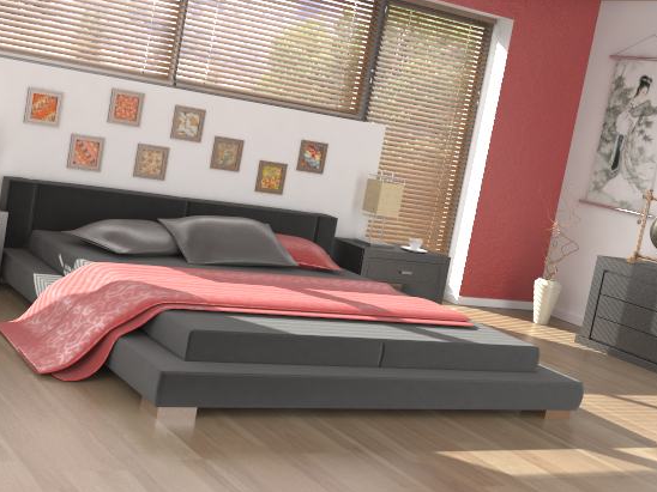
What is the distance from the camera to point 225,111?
649cm

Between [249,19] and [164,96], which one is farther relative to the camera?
[249,19]

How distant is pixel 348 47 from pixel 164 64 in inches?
52.6

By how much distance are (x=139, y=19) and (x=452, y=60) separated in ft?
7.89

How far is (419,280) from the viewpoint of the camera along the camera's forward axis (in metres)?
6.99

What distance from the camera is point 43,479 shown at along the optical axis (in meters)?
3.13

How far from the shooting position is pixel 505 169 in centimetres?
790

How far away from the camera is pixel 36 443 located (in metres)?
3.41

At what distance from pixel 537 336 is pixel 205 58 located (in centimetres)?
286

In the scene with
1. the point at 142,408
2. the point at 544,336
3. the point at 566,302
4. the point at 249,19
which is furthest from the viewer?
the point at 566,302

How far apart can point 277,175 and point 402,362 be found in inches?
95.7

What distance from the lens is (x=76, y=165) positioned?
6.05 m

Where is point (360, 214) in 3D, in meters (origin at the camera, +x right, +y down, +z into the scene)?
(0.21, -0.21, 7.18)

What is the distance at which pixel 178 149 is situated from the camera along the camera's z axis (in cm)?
637

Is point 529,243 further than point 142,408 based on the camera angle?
Yes

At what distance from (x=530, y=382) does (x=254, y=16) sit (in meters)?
3.14

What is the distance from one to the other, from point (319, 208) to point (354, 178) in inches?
12.7

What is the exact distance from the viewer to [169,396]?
3.88 m

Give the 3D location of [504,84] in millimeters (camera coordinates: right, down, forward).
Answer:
(1264, -1168, 7737)

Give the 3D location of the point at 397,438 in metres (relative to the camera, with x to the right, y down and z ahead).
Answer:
(0.27, 0.76, 4.23)

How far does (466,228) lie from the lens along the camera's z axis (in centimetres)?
790

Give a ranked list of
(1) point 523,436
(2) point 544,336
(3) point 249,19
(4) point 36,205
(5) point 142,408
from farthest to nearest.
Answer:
(2) point 544,336
(3) point 249,19
(4) point 36,205
(1) point 523,436
(5) point 142,408

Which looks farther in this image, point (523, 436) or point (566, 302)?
point (566, 302)
